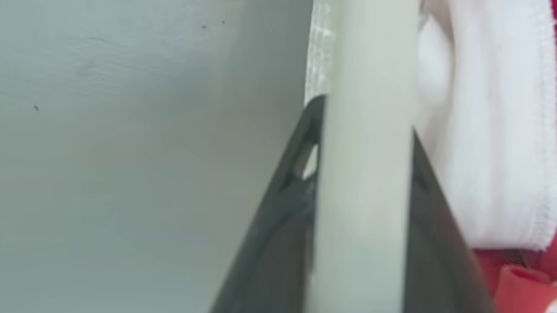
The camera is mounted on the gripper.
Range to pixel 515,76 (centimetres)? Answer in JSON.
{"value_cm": 12.3}
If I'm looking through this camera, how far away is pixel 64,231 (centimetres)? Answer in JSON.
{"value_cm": 22.4}
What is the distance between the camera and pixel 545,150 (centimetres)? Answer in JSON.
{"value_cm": 12.5}
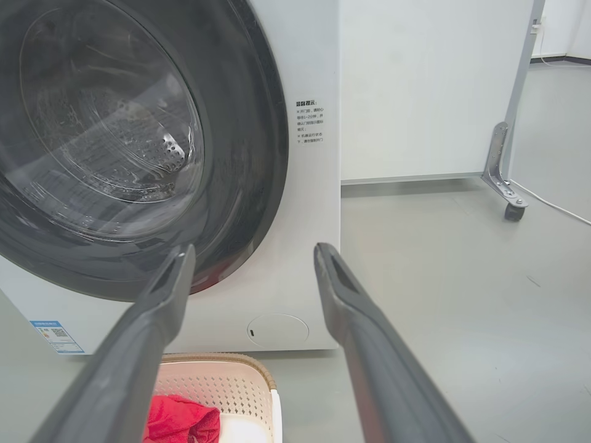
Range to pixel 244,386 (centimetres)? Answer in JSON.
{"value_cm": 44.3}
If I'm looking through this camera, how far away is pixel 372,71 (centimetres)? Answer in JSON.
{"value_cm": 83.4}
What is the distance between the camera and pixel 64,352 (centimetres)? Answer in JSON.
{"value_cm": 56.2}
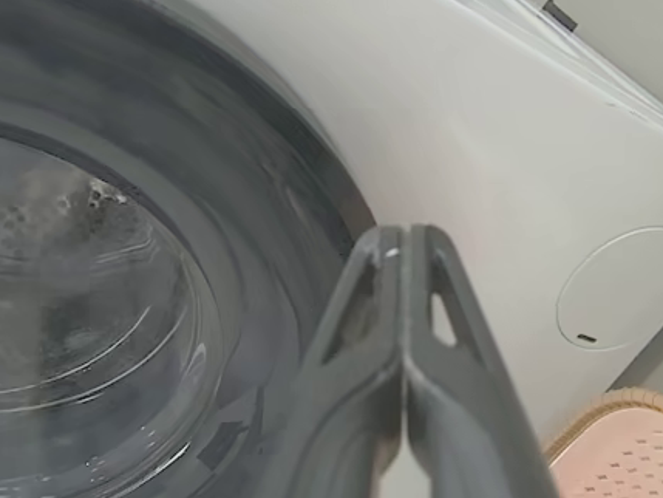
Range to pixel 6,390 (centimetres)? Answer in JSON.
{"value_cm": 52.8}
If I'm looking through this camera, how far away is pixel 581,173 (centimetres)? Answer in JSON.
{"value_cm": 45.2}
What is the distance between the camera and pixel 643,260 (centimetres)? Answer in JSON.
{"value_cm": 49.7}
